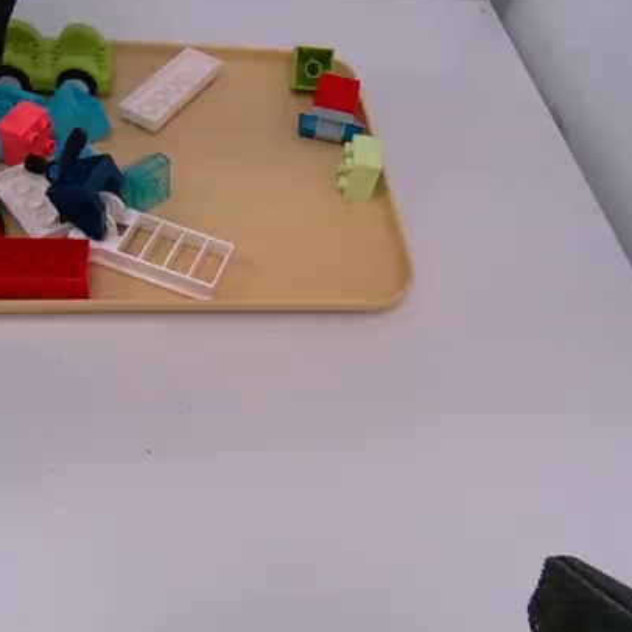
**Homework: given the wrist camera view, must the robot's hand move up or down to point directly at the light green block at pixel [360, 168]?**
Go up.

**Left/right offset of the light green block at pixel [360, 168] with respect to the end effector?**
That's 0.078 metres to the right.

**In gripper-forward terms, how far away is the light green block at pixel [360, 168] from the tips?**
0.365 metres forward.

